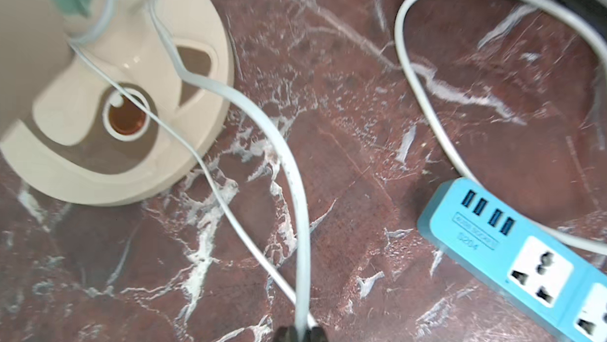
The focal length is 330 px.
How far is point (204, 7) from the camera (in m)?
0.30
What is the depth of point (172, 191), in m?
0.29
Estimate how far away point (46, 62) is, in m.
0.13
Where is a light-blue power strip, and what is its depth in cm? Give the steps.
Location: (500, 246)
Opposite edges: (521, 308), (565, 246)
Span in pixels = √((565 − 521)² + (308 − 246)²) = 76 px
Real span ≈ 5.2 cm
Distance from the camera = focal length × real span / span in pixels = 330 × 5.2 / 76 = 22.6 cm
